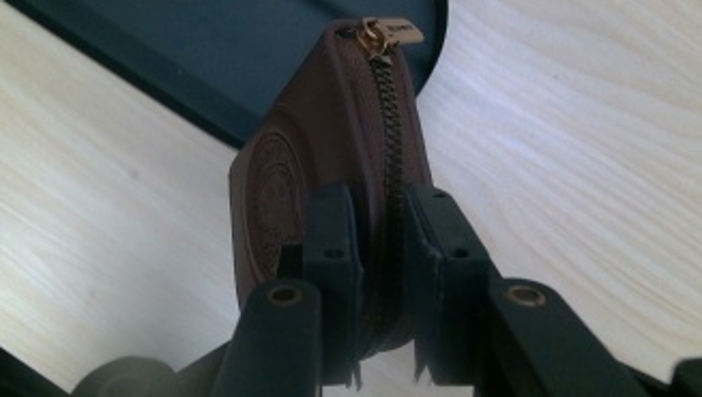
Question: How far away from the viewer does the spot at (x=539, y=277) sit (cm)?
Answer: 28 cm

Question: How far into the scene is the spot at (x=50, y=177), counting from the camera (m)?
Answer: 0.28 m

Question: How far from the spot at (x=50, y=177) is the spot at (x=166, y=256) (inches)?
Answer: 3 in

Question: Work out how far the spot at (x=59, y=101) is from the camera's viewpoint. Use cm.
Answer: 27 cm

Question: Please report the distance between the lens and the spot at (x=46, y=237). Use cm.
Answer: 28 cm

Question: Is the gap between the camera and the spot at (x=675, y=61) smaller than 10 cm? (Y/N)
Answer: N

